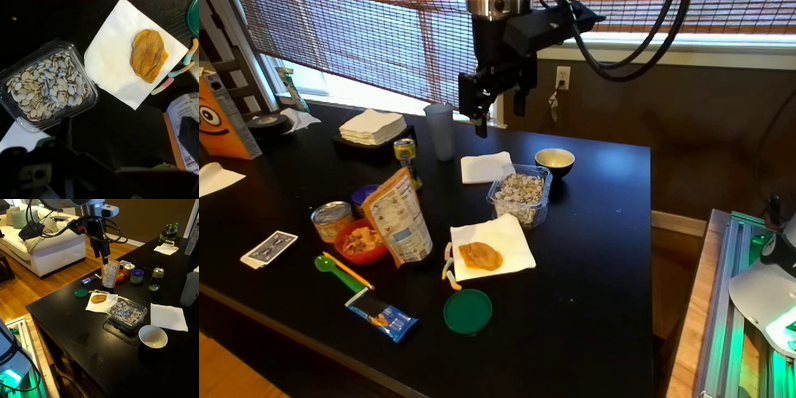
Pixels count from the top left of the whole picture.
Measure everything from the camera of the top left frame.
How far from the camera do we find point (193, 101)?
406mm

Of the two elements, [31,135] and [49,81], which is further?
[31,135]

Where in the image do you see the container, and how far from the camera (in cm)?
(48,88), 43.0 cm

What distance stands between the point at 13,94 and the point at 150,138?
0.339 meters

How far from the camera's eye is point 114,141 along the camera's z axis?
51.7cm

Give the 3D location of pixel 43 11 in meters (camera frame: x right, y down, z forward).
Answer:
(-0.109, -0.173, 0.391)

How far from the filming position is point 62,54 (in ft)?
1.329

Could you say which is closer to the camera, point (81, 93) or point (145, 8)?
point (145, 8)

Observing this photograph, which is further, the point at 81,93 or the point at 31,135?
the point at 31,135

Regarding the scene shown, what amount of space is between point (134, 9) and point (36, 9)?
0.188m

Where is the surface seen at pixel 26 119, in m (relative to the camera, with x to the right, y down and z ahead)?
(-0.169, 0.046, 0.460)

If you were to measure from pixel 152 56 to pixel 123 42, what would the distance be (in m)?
0.066

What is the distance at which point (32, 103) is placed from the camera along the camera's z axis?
439 millimetres

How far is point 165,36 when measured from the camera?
408mm

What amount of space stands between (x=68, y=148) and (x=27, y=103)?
350 millimetres

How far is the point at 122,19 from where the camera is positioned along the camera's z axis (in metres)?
0.395

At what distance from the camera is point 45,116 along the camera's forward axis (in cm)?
46.1

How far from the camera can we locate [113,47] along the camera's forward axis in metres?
0.419
